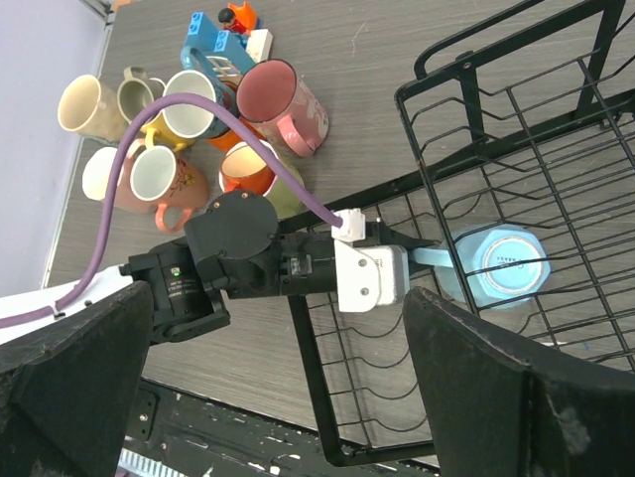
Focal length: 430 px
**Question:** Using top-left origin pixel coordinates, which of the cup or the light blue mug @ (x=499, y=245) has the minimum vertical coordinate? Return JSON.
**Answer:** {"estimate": "the cup"}

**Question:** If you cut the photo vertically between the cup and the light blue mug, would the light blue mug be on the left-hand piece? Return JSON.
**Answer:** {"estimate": "no"}

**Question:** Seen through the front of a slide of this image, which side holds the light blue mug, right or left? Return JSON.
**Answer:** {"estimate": "right"}

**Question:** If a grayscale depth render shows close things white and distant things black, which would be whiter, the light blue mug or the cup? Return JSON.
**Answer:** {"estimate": "the light blue mug"}

